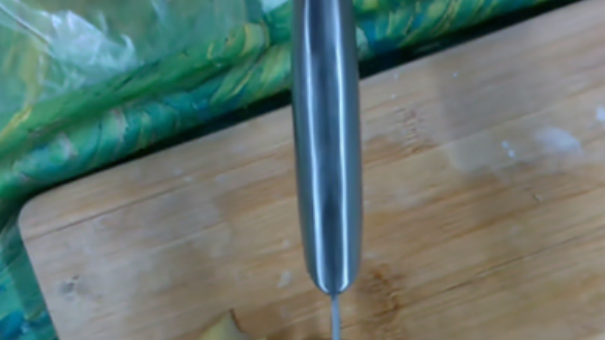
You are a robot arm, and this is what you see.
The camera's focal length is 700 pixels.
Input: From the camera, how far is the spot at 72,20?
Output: The depth is 28.6 cm.
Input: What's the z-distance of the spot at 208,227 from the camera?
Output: Close to 25.8 cm.
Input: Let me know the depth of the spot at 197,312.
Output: It's about 25.6 cm away.
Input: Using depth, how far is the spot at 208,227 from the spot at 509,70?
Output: ~15.4 cm
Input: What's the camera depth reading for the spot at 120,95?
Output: It's roughly 27.8 cm from the lens.
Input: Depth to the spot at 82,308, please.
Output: 26.1 cm.
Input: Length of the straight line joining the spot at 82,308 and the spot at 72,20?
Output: I'd say 13.0 cm.
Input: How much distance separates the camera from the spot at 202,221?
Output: Roughly 25.8 cm.
